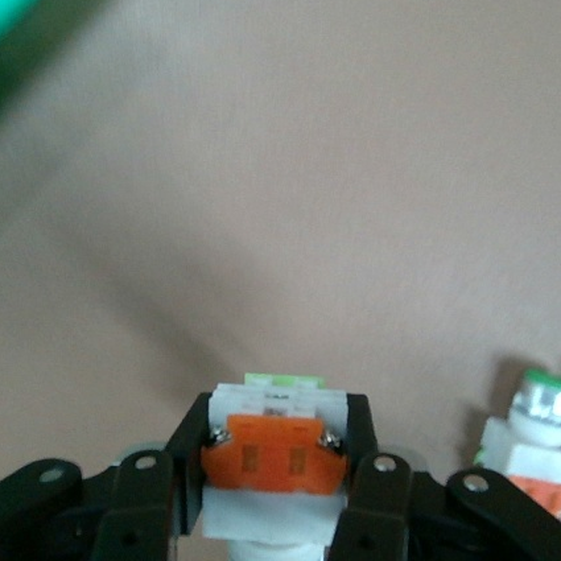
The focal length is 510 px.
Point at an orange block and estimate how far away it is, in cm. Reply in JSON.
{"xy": [272, 454], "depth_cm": 12.6}
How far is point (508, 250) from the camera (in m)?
0.24
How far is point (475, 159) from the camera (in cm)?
23.5
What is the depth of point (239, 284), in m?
0.23
